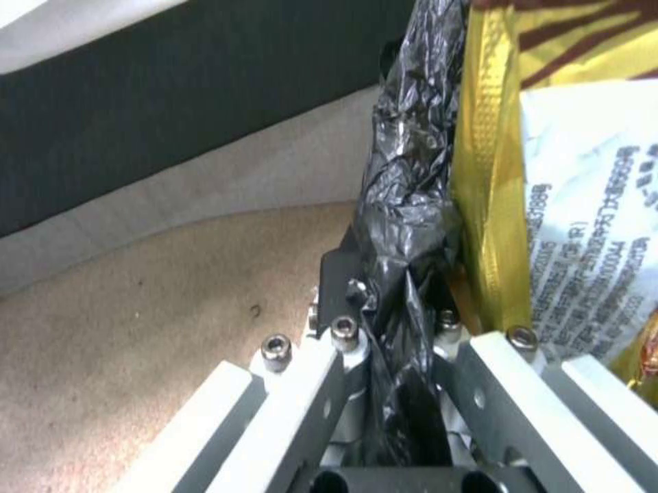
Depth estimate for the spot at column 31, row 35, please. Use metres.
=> I'd estimate 0.22m.
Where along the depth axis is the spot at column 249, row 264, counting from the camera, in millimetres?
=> Maybe 535mm.
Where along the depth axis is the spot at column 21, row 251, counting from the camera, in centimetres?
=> About 52cm from the camera.
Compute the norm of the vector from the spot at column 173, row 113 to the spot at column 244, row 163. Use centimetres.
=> Just about 15cm.
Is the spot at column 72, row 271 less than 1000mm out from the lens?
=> Yes.
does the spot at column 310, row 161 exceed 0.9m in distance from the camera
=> No.
